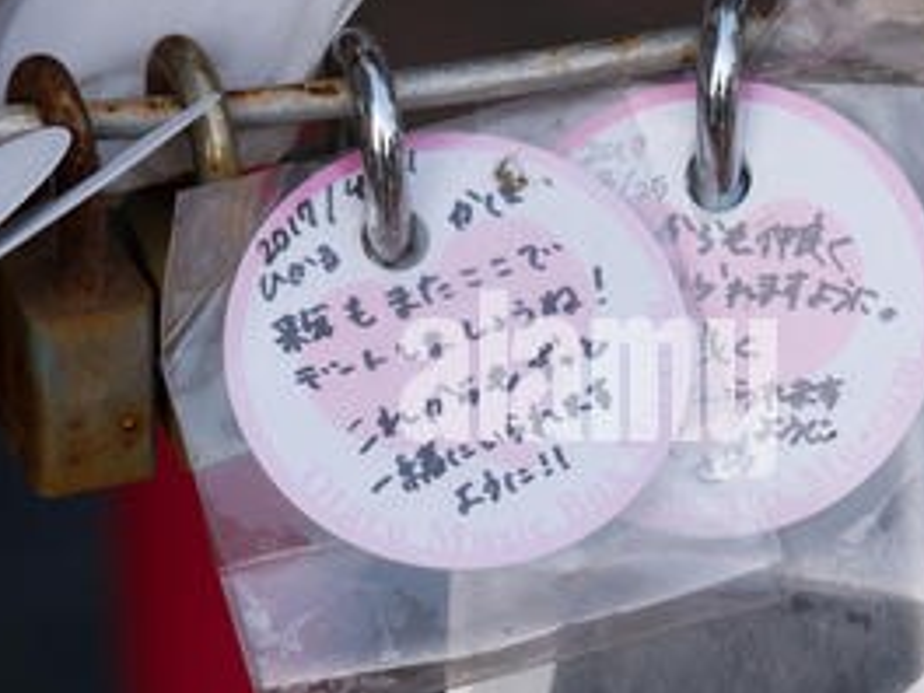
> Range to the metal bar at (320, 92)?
It's about 39.8 centimetres away.
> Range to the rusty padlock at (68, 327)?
It's about 39.3 centimetres away.
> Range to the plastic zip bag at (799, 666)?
It's about 42.2 centimetres away.
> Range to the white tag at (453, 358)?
It's about 39.1 centimetres away.
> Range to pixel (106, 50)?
It's about 42.4 centimetres away.
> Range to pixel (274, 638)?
It's about 40.0 centimetres away.
